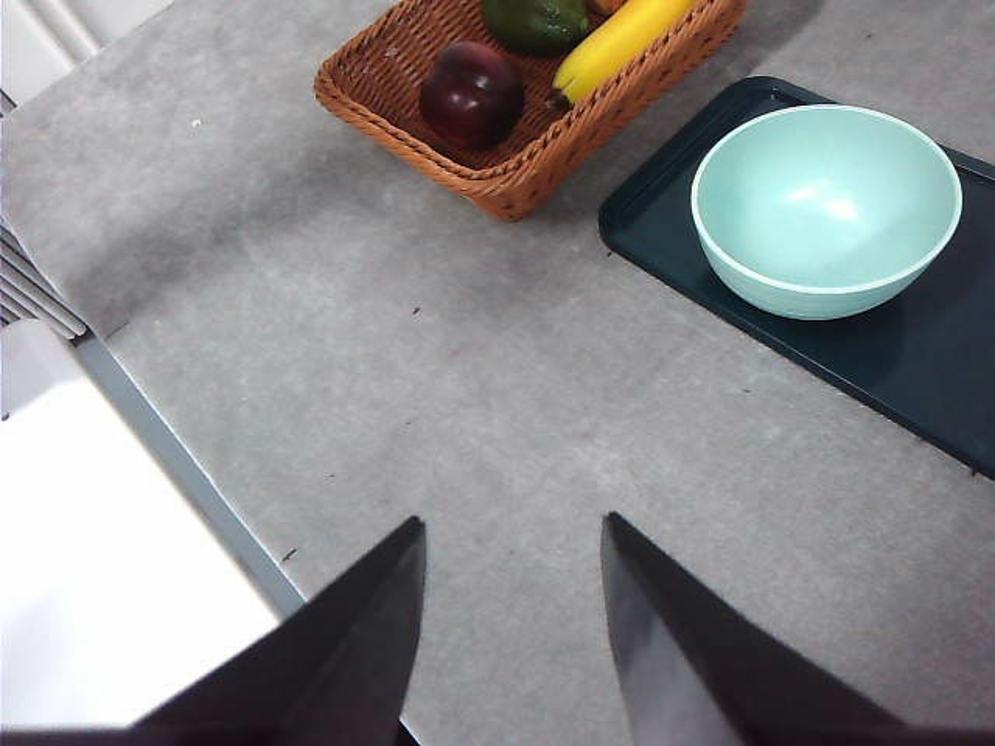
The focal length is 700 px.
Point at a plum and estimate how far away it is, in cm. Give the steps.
Position in the image: (470, 94)
Edge pixels: (448, 145), (495, 50)
Size in the image = √((495 - 448)² + (145 - 50)²) = 106 px
Real size ≈ 6.4 cm
Depth = focal length · real size / size in the image = 700 · 6.4 / 106 = 42.3 cm
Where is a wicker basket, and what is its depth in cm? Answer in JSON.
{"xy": [513, 163], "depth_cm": 38.1}
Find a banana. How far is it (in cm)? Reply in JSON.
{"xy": [630, 38], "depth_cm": 42.9}
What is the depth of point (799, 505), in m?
0.32
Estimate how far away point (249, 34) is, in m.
0.62
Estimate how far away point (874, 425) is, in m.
0.33
